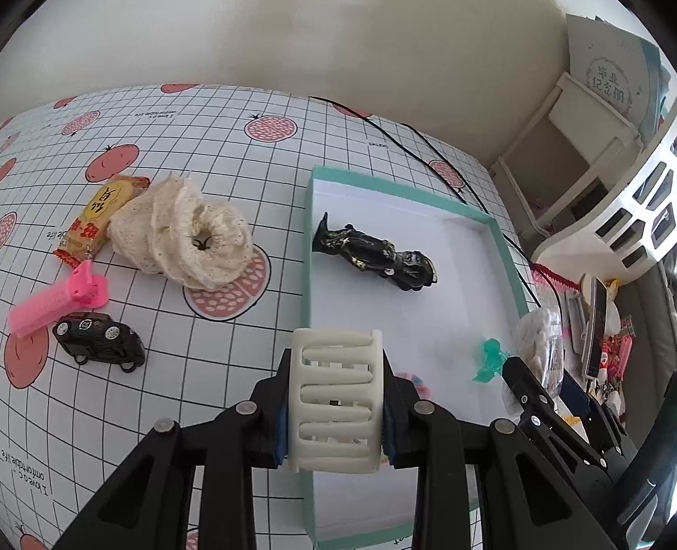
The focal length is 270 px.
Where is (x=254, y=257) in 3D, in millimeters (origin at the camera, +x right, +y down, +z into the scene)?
(-70, -15, 219)

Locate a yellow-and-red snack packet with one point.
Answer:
(100, 218)

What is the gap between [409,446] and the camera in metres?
0.067

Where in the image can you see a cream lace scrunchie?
(186,240)

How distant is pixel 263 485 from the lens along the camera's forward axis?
133 millimetres

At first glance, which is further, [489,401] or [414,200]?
[414,200]

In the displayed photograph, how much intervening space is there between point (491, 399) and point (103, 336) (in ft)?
1.092

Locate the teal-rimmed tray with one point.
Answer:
(308,267)

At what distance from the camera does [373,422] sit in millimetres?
84

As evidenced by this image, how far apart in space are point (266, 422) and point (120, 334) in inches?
5.19

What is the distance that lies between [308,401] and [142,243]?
167mm

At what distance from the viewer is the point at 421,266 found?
23.3 centimetres

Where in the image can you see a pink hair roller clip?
(60, 302)

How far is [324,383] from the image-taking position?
0.091m

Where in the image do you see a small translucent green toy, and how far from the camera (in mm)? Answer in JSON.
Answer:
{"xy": [490, 360], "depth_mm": 228}

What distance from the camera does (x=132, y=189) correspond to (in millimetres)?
189

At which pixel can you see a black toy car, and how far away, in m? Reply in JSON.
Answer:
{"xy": [100, 344], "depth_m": 0.124}

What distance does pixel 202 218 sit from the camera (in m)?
0.185

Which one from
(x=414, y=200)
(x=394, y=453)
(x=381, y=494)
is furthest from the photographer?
(x=414, y=200)

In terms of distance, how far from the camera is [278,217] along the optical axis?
25.0 cm

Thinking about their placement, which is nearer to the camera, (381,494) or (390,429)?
(390,429)

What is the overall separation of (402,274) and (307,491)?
0.186 m

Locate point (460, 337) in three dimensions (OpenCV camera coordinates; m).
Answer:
(0.124, 0.062, 0.252)
